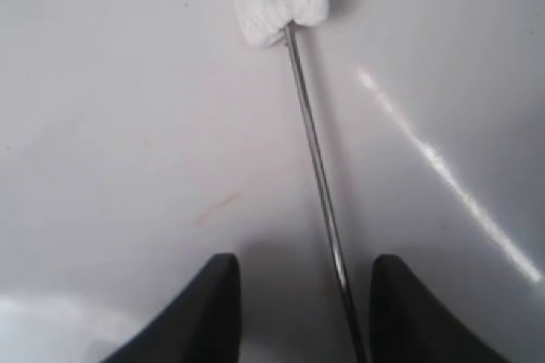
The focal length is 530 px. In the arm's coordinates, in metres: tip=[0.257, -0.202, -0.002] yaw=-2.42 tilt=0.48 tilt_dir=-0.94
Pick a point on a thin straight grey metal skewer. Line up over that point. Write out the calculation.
Thin straight grey metal skewer: at (322, 181)
Going straight down, the gripper lands at: (306, 287)
Error right in the picture ≈ 0.004 m
Error up in the picture ≈ 0.026 m
Picture right, in the arm's axes = (cos(yaw), sin(yaw)) = (cos(-2.42), sin(-2.42)) = (-0.751, -0.661)
Picture up, in the arm's axes = (-sin(yaw), cos(yaw)) = (0.661, -0.751)
Move = error right × picture right + error up × picture up = 0.004 × (-0.751, -0.661) + 0.026 × (0.661, -0.751) = (0.014, -0.022) m
Target = tip + move = (0.257, -0.202) + (0.014, -0.022) = (0.271, -0.224) m
Distance to move = √(0.014² + (-0.022)²) = 0.026 m
Lined up to begin with (within 0.02 m)? 0.026 ≥ 0.02, so no
